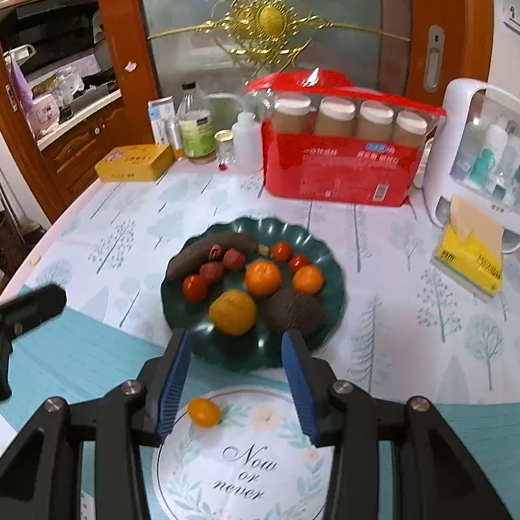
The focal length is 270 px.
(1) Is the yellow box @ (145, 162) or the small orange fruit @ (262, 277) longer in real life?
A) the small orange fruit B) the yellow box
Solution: B
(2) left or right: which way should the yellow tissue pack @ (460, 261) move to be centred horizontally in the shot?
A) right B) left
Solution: B
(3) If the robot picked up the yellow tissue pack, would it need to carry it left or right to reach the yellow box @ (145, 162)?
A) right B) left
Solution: B
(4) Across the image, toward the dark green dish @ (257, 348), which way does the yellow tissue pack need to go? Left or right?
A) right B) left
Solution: B
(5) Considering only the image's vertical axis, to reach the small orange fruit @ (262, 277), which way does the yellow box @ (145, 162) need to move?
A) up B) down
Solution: B
